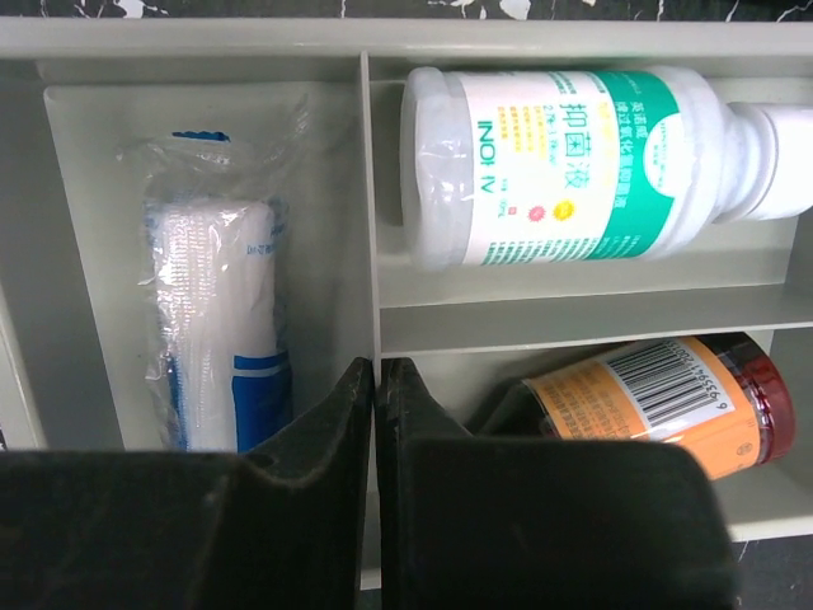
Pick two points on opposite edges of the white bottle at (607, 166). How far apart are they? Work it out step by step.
Actual span ≈ 4.0 cm
Edges: (607, 71), (607, 257)
Apparent span = 257 - 71 = 186 px
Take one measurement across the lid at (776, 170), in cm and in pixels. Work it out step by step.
Actual span ≈ 2.6 cm
Edges: (776, 104), (776, 217)
Apparent span = 217 - 104 = 113 px
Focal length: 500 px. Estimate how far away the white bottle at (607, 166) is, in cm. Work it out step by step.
Distance from the camera = focal length · actual span / apparent span = 500 · 4.0 / 186 = 10.8 cm
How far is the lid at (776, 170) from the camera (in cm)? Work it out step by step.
Distance from the camera = focal length · actual span / apparent span = 500 · 2.6 / 113 = 11.5 cm
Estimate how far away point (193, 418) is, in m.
0.12
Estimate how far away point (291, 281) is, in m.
0.15
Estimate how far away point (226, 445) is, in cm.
12.8
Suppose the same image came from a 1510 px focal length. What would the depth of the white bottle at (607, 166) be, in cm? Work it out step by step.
Distance from the camera = focal length · actual span / apparent span = 1510 · 4.0 / 186 = 32.5 cm
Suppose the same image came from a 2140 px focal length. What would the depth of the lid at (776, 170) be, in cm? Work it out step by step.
Distance from the camera = focal length · actual span / apparent span = 2140 · 2.6 / 113 = 49.2 cm
